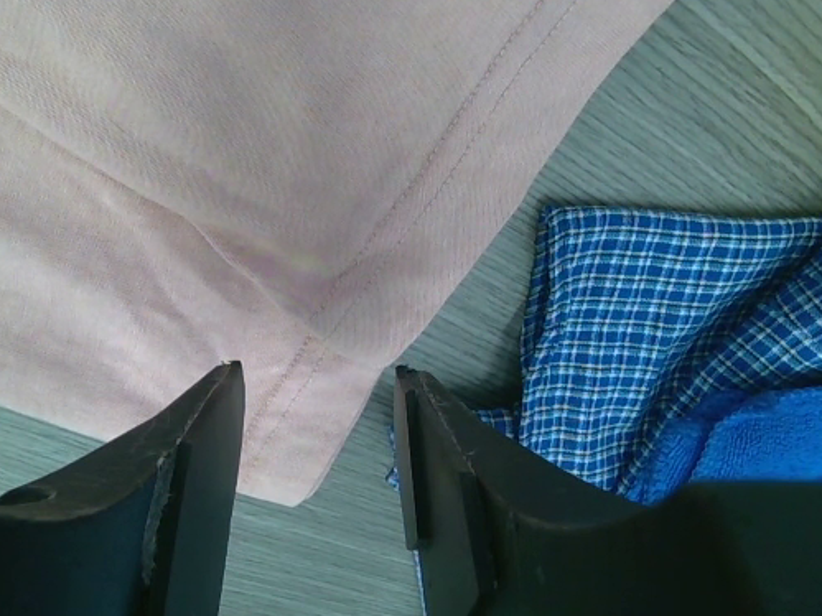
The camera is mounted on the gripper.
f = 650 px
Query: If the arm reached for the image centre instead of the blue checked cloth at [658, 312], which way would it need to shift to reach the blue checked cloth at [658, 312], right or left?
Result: Right.
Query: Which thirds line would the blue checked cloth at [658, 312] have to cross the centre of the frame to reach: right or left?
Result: Left.
